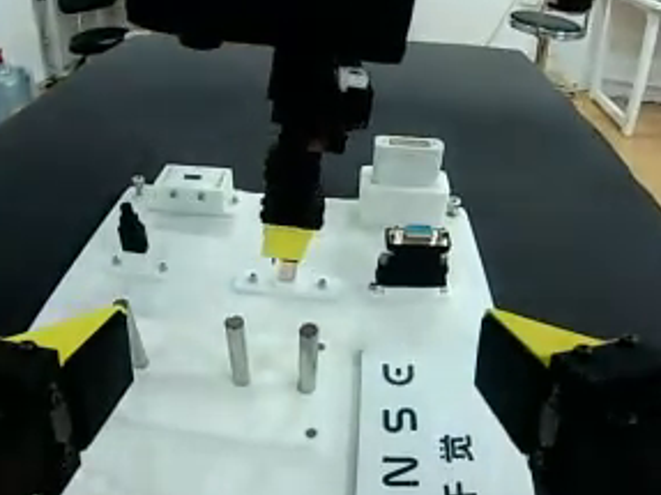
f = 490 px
Need depth of the surface at (390, 166) from the camera. Spell it out. Thirty-one centimetres.
Estimate how far from the lens the surface at (643, 318) is. Spell it out. Twenty-six centimetres.
the surface at (245, 199) or the surface at (74, 24) nearer to camera The surface at (245, 199).
Check: the surface at (5, 305) nearer than 20 centimetres to camera? Write 1 for yes and 0 for no. 0
